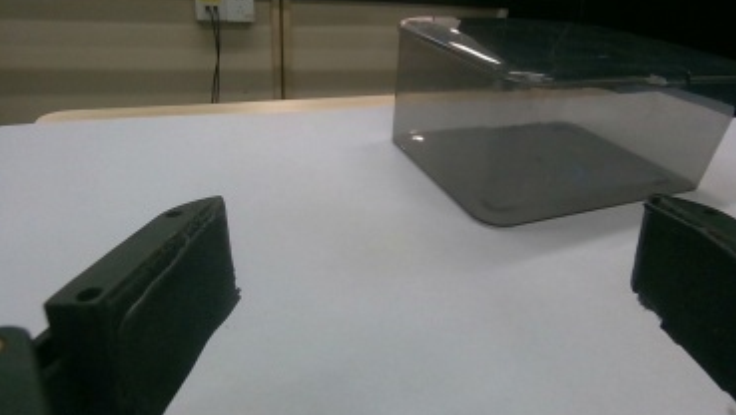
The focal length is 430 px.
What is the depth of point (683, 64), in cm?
29.0
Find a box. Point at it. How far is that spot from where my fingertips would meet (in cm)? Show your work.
Where the fingertips would meet: at (426, 214), depth ~ 11.4 cm
Box: at (567, 130), depth ~ 26.0 cm
Ahead = object depth - fingertip depth = 26.0 - 11.4 = 14.6 cm
Right of the fingertips ~ 9.7 cm
Down from the fingertips ~ -4.1 cm
Distance = sqrt(ahead**2 + right**2 + down**2) = sqrt(14.6**2 + 9.7**2 + (-4.1)**2) = 18.0 cm
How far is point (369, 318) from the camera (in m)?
0.204
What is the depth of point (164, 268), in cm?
6.9
